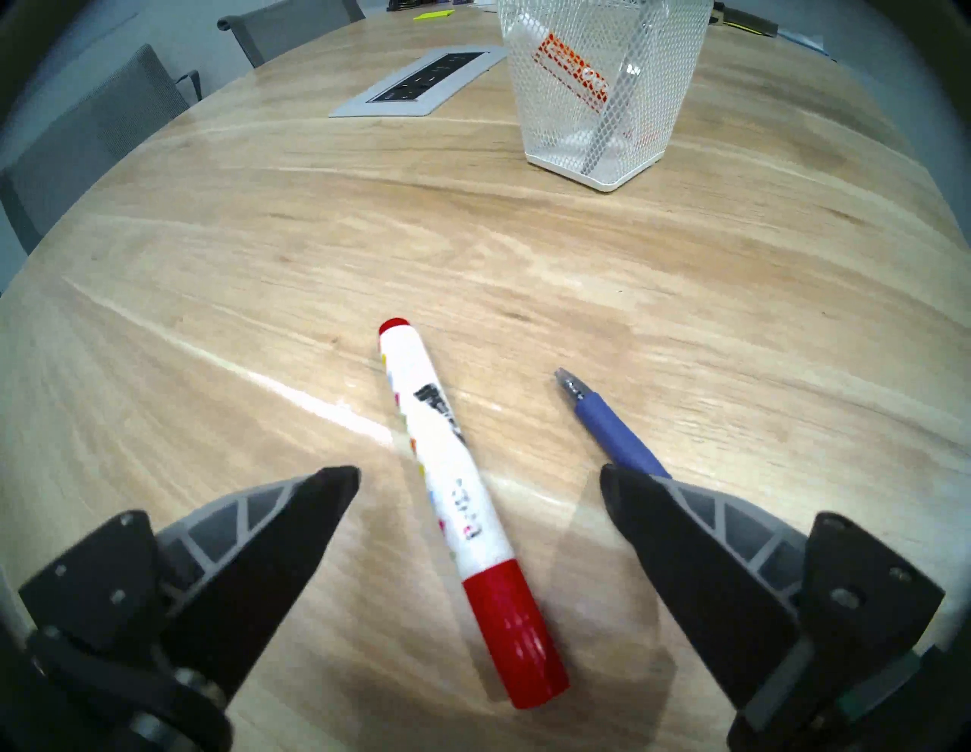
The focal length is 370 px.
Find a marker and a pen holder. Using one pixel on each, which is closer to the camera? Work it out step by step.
Marker: pixel (524, 654), depth ≈ 8.6 cm
Pen holder: pixel (601, 71), depth ≈ 15.6 cm
Depths: 8.6 < 15.6
Closer to the camera: marker
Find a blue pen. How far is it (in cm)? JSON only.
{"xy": [625, 450], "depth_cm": 11.7}
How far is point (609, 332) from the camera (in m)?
0.155
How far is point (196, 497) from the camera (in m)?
0.133
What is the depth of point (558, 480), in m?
0.124
